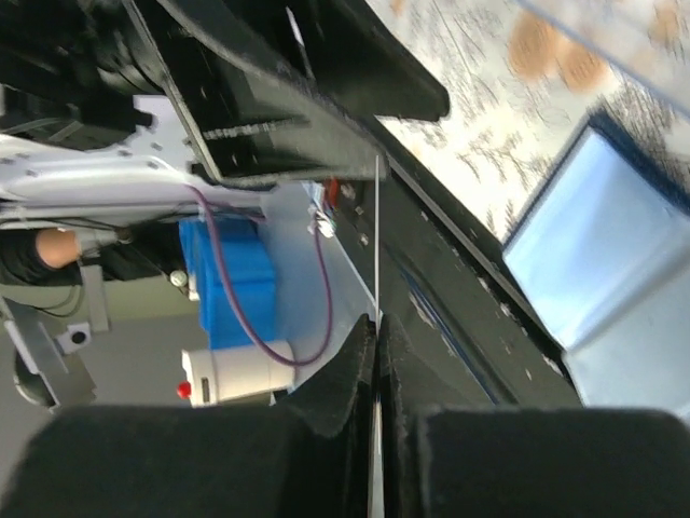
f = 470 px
Judging by eye, the spot at pixel (463,269) is 33.9cm from the camera.
The depth of the spot at pixel (58,367) minus the depth of the spot at pixel (188,127) comes out to 54.9cm.
Along the camera's viewing axis, the spot at pixel (167,158) is 46.9cm out.
Of the two, the spot at pixel (535,68) and the spot at pixel (167,399), the one nearest the camera is the spot at pixel (535,68).
The spot at pixel (431,207) has a depth from the camera of 37.4cm.
